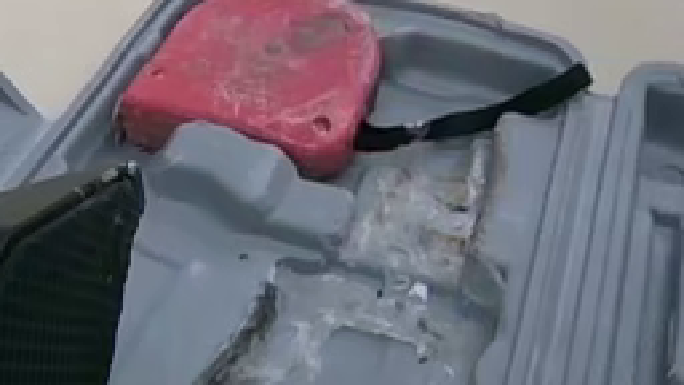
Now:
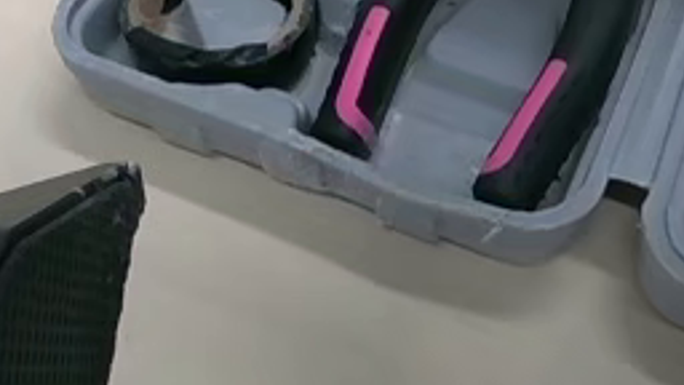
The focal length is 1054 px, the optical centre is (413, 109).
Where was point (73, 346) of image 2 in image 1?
on the gripper
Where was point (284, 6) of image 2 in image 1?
out of view
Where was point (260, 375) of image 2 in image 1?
out of view
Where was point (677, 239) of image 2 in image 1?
out of view
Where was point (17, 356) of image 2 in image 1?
on the gripper
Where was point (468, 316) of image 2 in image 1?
out of view
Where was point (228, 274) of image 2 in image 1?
out of view
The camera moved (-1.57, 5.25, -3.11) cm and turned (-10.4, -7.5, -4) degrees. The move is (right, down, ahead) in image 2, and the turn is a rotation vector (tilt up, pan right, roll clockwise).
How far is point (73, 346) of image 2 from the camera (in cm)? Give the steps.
In image 1: it moves with the camera, so can't triangulate
Estimated depth ≈ 8.3 cm
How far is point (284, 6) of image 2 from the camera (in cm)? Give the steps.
In image 1: out of view, so can't triangulate
Estimated depth ≈ 23.5 cm
